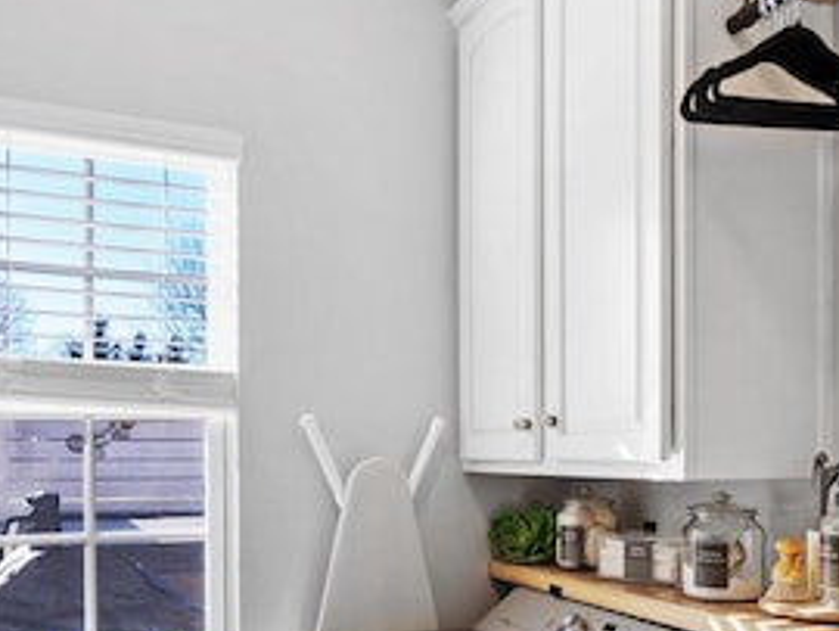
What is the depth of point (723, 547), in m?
1.740
